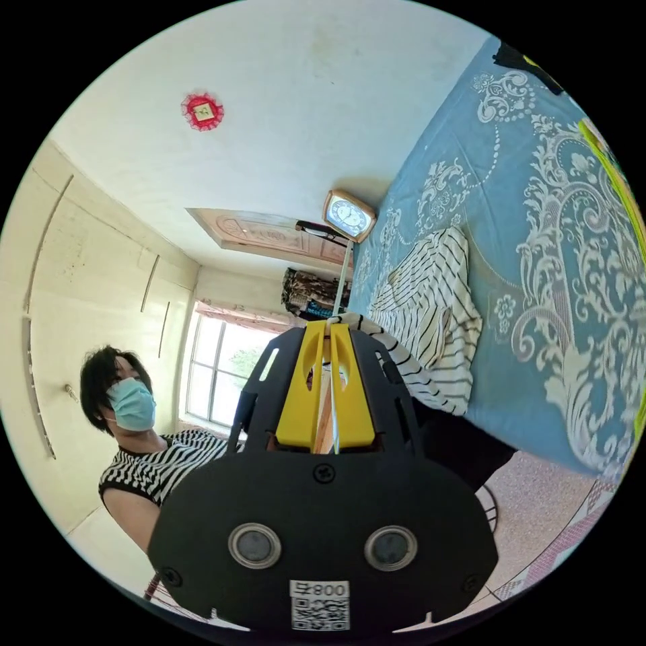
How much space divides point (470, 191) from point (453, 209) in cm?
7.0

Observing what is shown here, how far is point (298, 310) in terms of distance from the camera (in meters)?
2.906

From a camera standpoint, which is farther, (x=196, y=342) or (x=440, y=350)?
(x=196, y=342)

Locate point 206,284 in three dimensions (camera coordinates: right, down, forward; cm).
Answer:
(-242.8, -87.2, 335.4)

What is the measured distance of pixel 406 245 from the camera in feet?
2.030

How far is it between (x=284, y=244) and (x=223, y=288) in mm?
1936

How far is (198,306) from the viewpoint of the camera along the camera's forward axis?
3340mm

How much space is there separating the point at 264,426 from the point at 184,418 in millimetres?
5002

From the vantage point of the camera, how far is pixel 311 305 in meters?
2.858

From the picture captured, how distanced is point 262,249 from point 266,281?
107.2 cm

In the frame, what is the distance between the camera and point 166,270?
2.424m

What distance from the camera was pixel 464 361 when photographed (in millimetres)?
263

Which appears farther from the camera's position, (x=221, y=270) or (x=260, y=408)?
(x=221, y=270)

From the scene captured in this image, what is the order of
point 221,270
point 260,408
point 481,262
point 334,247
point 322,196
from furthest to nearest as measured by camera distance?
point 221,270, point 334,247, point 322,196, point 481,262, point 260,408

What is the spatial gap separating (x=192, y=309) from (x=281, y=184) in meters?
3.409

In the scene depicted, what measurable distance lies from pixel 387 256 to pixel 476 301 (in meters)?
0.596

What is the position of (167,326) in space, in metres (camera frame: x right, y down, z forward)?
(-2.943, -0.004, 2.803)

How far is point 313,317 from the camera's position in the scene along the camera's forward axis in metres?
3.105

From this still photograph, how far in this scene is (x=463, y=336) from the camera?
27.6 centimetres

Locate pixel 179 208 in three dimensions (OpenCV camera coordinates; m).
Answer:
(-1.531, -1.248, 1.382)

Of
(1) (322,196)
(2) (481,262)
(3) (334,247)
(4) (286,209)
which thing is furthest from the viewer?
(3) (334,247)

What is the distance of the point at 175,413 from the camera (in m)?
3.215

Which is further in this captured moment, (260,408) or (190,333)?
(190,333)
